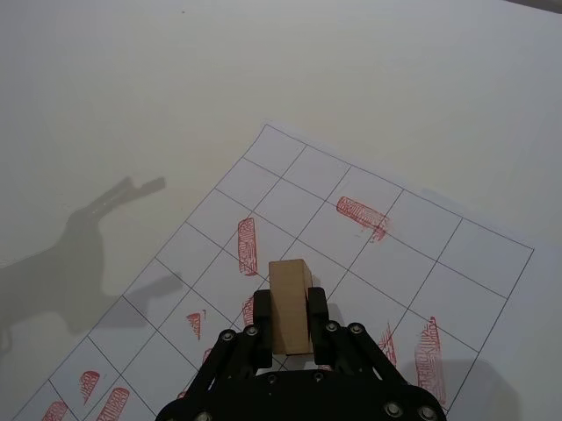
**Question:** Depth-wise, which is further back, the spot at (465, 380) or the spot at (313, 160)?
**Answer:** spot at (313, 160)

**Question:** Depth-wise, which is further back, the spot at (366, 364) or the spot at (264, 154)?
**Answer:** spot at (264, 154)

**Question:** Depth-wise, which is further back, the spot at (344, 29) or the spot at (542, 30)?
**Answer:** spot at (344, 29)

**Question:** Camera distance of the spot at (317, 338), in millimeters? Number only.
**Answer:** 149

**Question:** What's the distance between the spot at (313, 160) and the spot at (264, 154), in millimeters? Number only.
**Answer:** 37

